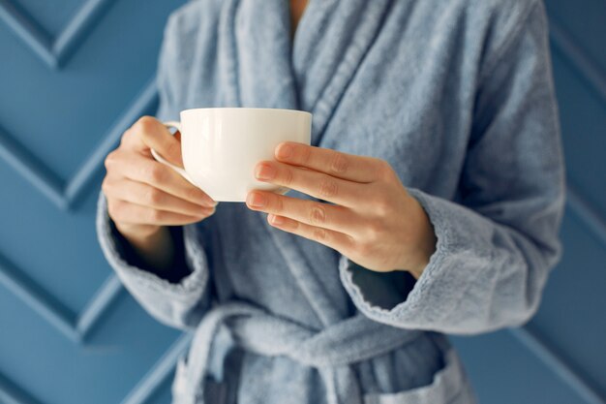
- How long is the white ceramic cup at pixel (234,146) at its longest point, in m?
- Roughly 0.125 metres at its longest.
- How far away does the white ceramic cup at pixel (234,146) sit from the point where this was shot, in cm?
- Maybe 68.2 centimetres.
